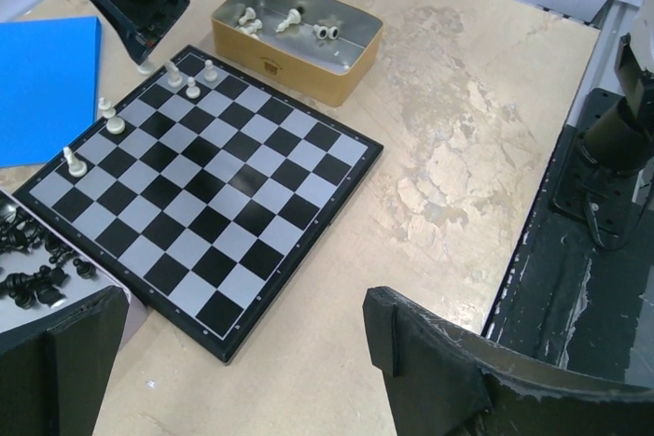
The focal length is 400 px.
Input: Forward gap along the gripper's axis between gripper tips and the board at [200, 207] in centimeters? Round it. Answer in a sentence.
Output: The remaining forward travel before the fingers are even with the board is 20 centimetres.
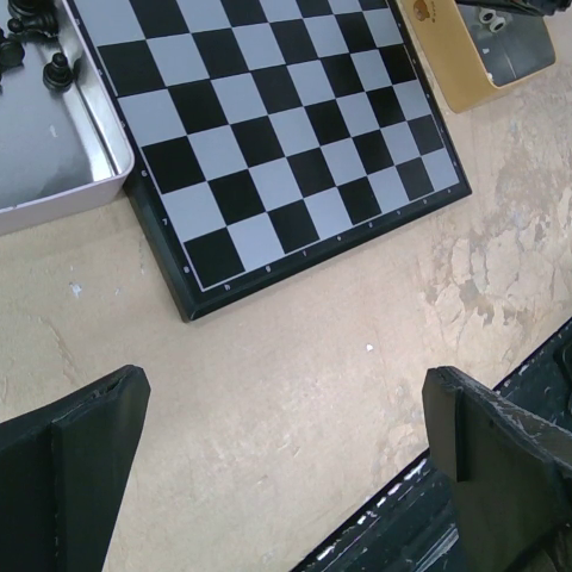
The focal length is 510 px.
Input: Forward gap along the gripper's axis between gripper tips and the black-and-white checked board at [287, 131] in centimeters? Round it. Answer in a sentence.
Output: The remaining forward travel before the fingers are even with the black-and-white checked board is 25 centimetres.
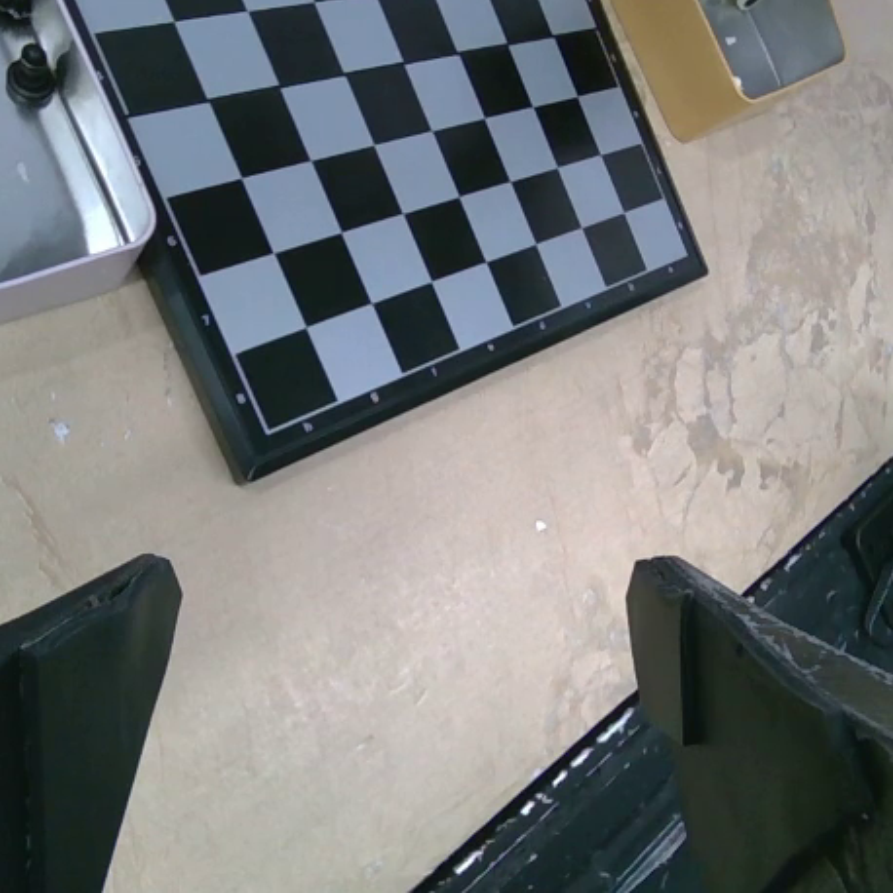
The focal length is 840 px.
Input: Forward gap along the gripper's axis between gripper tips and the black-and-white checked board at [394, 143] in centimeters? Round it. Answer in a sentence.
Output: The remaining forward travel before the fingers are even with the black-and-white checked board is 26 centimetres.
